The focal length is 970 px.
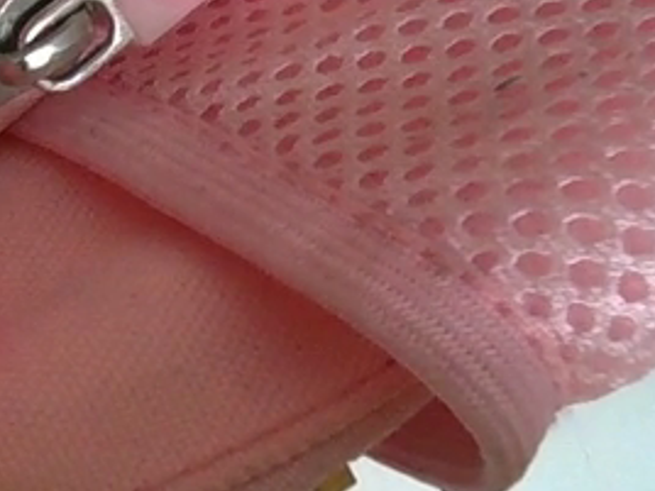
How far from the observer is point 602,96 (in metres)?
0.07

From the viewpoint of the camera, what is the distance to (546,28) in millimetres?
78

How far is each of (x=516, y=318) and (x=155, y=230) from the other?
2.7cm

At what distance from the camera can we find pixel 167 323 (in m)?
0.07

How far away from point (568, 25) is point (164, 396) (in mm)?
42

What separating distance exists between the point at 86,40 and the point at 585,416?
0.612 feet

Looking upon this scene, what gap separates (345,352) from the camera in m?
0.07

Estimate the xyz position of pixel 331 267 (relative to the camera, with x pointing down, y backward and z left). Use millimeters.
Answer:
(2, -68, 0)

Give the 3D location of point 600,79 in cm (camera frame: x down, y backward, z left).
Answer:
(-1.2, -7.5, -2.0)

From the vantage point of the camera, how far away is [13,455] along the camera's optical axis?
7.0 cm

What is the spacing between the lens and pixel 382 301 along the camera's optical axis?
6.7 cm

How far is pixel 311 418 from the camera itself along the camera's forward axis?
72 millimetres

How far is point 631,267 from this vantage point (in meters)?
0.07
